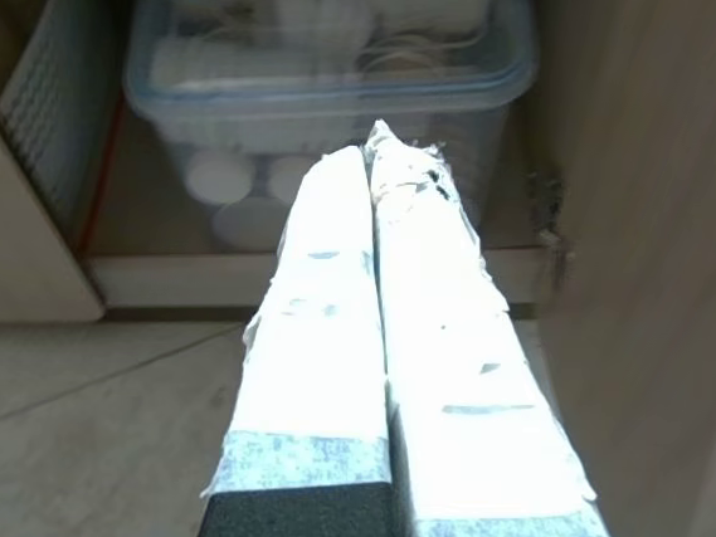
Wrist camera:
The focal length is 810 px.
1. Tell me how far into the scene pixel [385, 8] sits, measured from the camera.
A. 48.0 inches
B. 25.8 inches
B
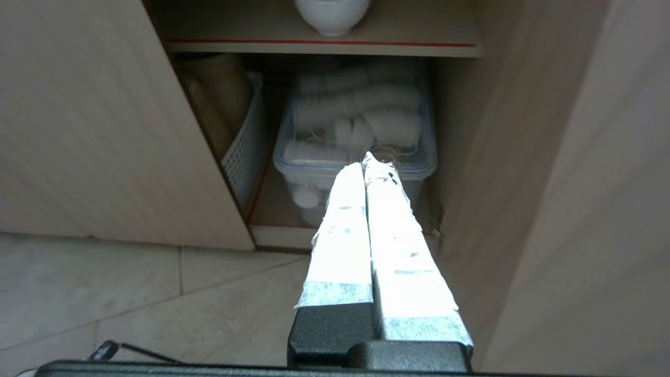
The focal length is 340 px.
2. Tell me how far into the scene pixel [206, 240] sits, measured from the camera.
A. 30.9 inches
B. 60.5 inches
A
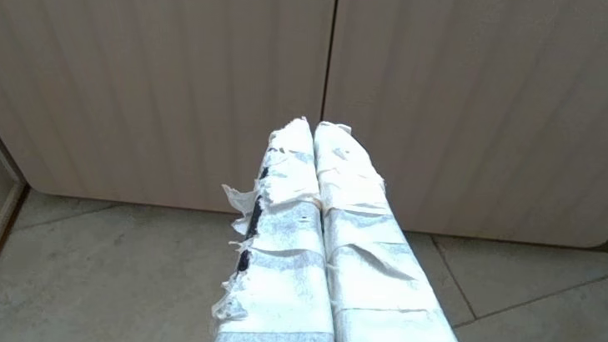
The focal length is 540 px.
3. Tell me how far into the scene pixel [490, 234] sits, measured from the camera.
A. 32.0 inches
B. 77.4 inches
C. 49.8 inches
A
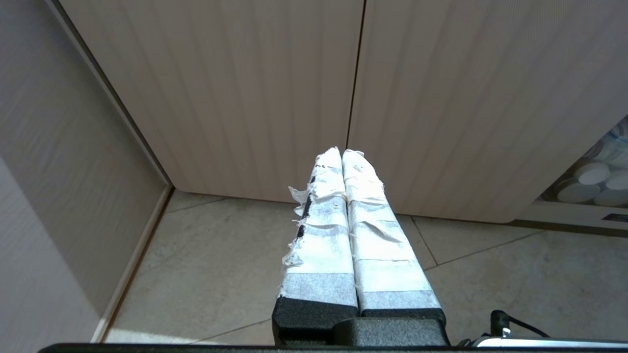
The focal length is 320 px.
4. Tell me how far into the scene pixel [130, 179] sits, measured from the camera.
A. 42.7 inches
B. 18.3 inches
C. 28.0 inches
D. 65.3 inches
C
